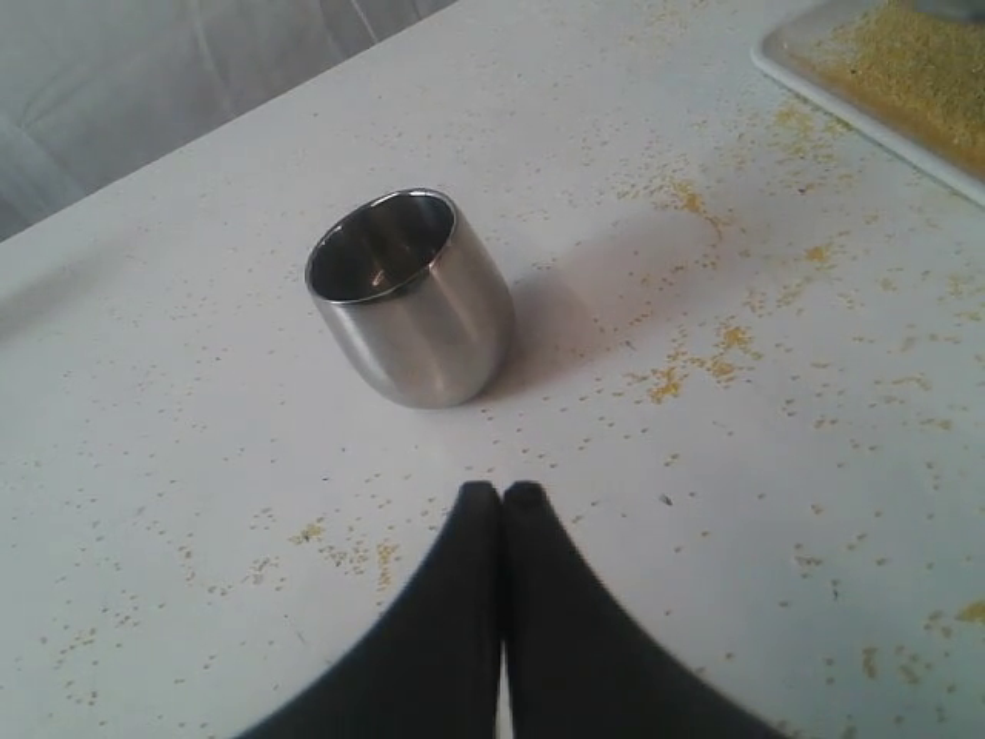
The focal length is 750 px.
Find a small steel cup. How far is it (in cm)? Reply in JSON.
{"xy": [408, 288], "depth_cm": 27.7}
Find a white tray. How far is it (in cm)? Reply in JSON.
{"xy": [777, 54], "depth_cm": 42.7}
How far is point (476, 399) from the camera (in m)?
0.328
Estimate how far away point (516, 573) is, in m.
0.089
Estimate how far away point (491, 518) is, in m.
0.102
